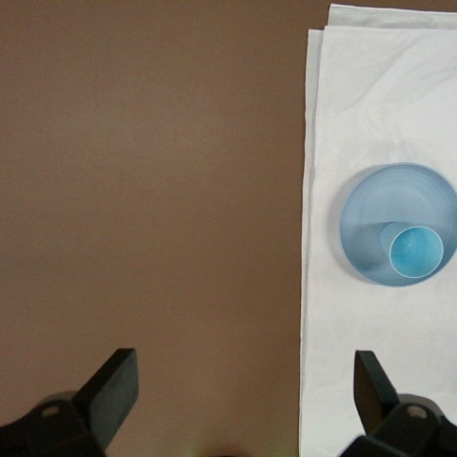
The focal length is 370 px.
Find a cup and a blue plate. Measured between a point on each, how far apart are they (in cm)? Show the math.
Cup: pixel (412, 247), depth: about 55.9 cm
Blue plate: pixel (404, 192), depth: about 58.4 cm
Difference in the image plane: about 8.5 cm
Depth difference = 58.4 - 55.9 = 2.5 cm
Straight-line distance = sqrt(difference in the image plane^2 + depth difference^2) = sqrt(8.5^2 + 2.5^2) = 8.9 cm
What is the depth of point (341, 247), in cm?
60.6
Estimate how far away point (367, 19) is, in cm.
54.5
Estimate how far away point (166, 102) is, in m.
0.567
